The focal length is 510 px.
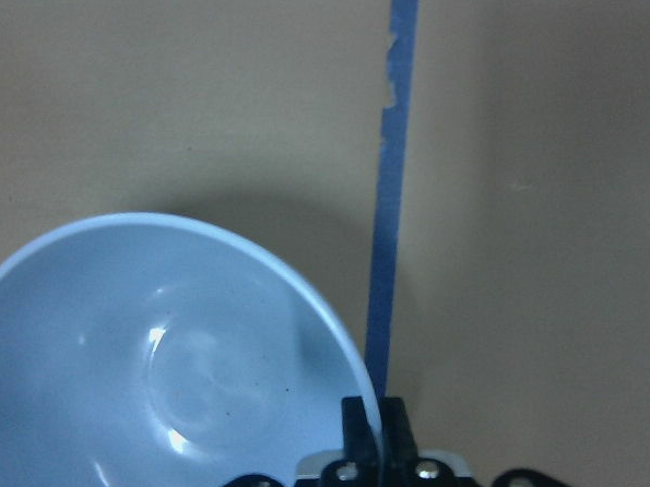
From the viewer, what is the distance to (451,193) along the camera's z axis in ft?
0.640

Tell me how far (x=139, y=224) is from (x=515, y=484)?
12.4cm

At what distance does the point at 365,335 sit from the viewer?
0.675ft

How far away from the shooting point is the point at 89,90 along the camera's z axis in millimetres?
197

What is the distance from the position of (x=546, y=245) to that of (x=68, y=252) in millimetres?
170

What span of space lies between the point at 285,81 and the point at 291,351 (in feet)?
0.342

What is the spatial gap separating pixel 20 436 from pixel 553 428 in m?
0.203

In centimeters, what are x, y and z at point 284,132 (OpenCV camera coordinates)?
(-1.5, -4.3, 19.5)

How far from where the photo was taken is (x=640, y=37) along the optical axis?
18.3 cm

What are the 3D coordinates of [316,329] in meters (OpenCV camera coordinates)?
(-0.003, 0.033, 0.193)

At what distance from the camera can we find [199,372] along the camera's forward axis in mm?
206

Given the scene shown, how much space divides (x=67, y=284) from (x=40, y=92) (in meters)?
0.081

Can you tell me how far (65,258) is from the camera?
0.523 ft

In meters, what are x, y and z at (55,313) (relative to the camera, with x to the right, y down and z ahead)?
(-0.093, 0.024, 0.176)

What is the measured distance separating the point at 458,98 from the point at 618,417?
145 millimetres

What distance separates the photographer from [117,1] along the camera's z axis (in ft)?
0.627

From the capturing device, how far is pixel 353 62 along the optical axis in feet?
0.623

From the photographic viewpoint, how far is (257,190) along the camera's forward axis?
7.85 inches
